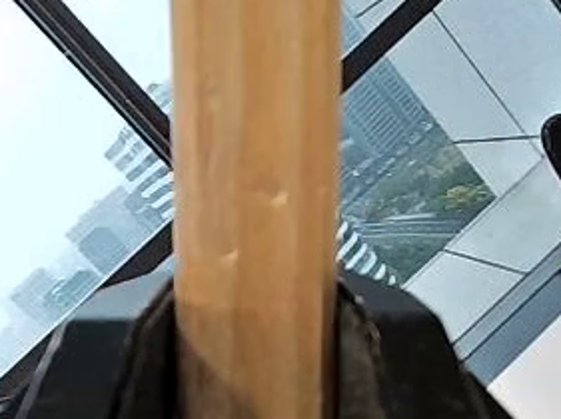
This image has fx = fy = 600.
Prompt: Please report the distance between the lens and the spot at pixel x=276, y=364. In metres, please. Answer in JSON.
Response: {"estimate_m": 0.080}

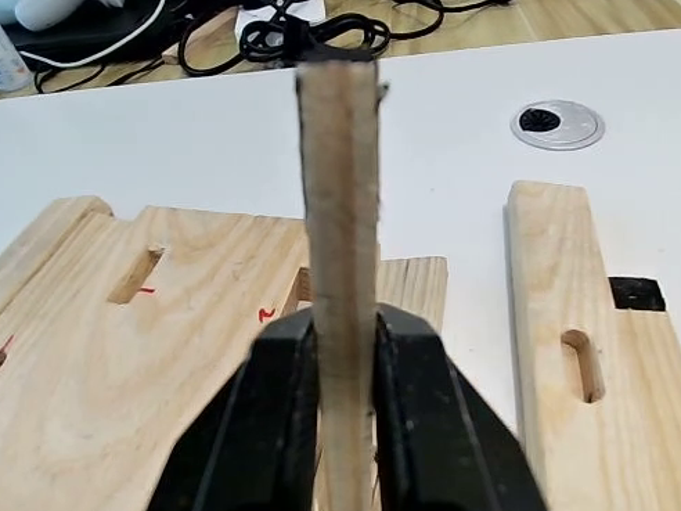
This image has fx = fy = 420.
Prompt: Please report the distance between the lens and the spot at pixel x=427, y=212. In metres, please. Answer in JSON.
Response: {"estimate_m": 0.251}

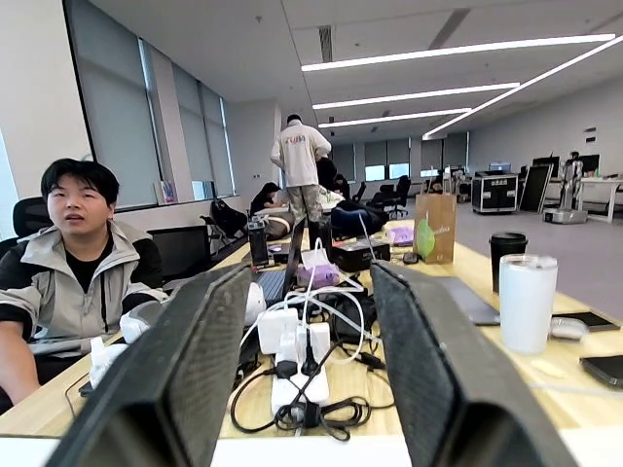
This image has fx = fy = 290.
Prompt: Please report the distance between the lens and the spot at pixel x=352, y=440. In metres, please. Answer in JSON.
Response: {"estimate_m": 0.393}

